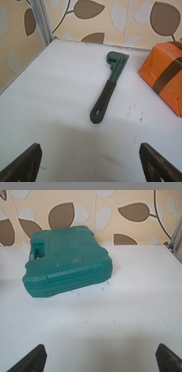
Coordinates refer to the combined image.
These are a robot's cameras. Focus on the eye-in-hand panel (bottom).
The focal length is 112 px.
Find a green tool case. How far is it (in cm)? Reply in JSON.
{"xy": [68, 260], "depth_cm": 25.9}
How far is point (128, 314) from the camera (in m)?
0.22
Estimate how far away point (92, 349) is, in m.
0.18
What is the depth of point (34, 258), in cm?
29.5
